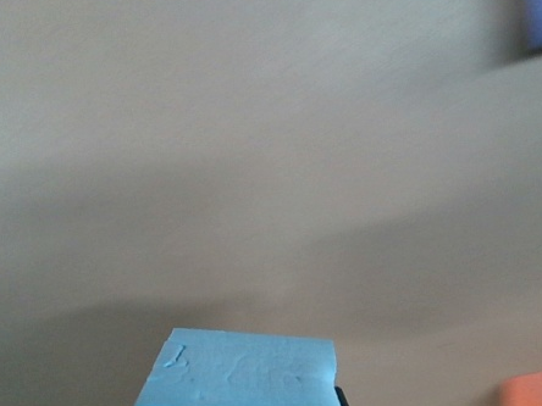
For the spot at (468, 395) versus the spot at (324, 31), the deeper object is the spot at (468, 395).
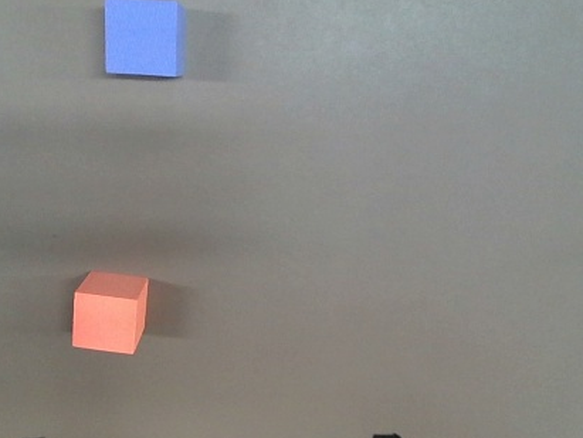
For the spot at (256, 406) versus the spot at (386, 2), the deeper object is the spot at (256, 406).
